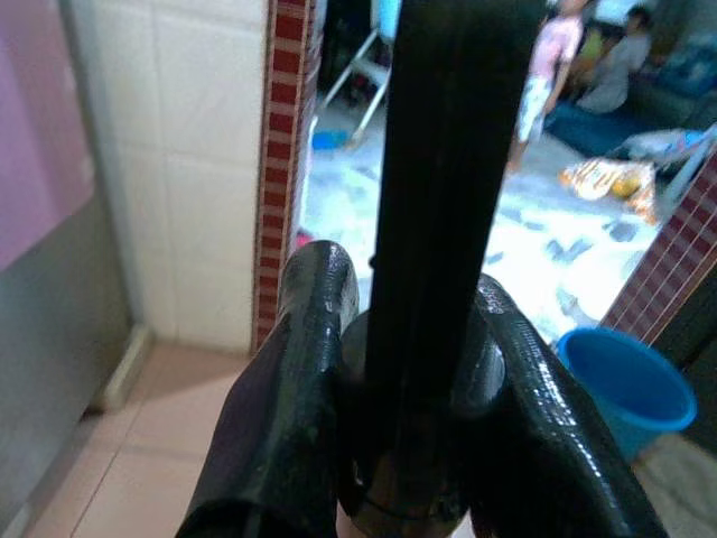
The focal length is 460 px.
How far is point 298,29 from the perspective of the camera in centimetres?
68.4

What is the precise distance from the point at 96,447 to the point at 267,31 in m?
0.81

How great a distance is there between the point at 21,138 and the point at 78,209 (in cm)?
16.9

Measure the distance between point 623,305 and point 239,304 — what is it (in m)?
0.97

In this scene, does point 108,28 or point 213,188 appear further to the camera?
point 213,188

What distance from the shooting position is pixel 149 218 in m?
0.91

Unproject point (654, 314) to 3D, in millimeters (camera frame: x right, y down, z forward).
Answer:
(688, 110, 1082)

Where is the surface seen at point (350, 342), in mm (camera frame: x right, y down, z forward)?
(-2, 11, 67)

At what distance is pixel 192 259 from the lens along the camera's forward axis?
3.157 ft

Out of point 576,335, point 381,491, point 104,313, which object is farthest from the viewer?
point 576,335

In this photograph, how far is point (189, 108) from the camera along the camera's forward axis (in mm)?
774

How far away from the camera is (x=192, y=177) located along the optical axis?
0.85 metres

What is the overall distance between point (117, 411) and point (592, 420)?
105.9cm

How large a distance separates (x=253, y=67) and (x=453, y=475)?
2.517ft

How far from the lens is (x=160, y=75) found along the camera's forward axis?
0.74 meters

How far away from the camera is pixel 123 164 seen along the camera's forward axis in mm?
847

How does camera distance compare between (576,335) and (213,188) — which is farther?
(576,335)

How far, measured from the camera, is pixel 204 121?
78.6cm

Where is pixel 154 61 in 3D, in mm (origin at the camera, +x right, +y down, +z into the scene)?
(-336, -331, 731)

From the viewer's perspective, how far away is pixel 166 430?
921mm

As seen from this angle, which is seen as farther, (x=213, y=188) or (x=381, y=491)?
(x=213, y=188)

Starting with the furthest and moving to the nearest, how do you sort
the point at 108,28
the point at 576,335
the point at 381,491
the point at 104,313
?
the point at 576,335, the point at 104,313, the point at 108,28, the point at 381,491
